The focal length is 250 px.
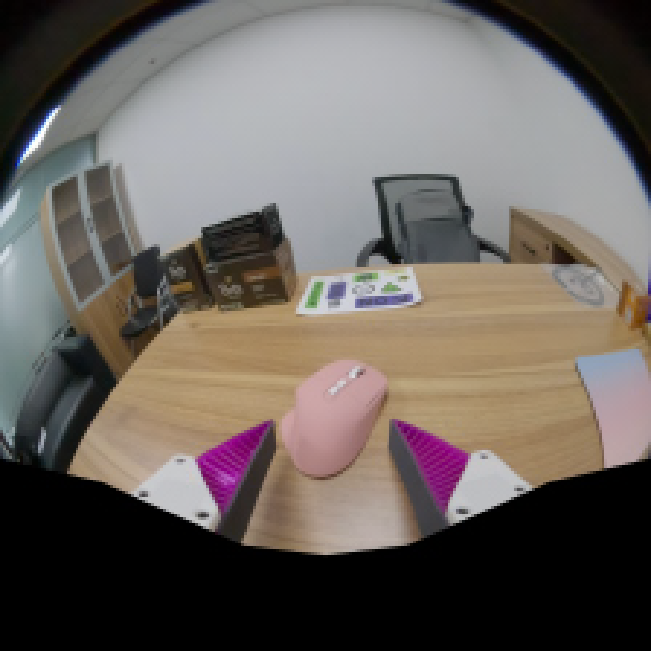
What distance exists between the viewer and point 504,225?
1257mm

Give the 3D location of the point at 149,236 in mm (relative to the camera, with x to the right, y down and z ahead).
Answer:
(-1695, -845, 1895)

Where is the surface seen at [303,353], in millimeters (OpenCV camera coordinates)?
(-33, 42, 378)

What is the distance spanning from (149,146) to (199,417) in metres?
2.42

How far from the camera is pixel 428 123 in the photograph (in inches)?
40.69

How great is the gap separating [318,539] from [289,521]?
3.3cm

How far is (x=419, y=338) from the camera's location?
1.163ft

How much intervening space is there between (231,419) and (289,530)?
16.4 cm

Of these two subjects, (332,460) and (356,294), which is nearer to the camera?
(332,460)

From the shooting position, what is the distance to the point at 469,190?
1.22 metres

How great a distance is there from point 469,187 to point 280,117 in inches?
49.57

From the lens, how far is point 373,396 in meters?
0.26

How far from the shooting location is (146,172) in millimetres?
1507

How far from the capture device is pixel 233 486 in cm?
8.2

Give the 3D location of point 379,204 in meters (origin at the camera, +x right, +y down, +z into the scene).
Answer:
(0.255, -0.574, 1.106)

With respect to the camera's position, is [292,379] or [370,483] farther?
[292,379]

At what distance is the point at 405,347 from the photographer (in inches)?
13.64

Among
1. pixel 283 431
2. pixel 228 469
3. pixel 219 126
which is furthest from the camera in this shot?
pixel 219 126

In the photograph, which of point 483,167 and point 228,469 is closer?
point 228,469

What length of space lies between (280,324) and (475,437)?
0.36m

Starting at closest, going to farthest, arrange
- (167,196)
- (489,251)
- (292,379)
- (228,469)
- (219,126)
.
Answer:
(228,469)
(292,379)
(489,251)
(219,126)
(167,196)

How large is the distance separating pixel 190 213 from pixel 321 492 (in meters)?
2.13

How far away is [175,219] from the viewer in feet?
5.73
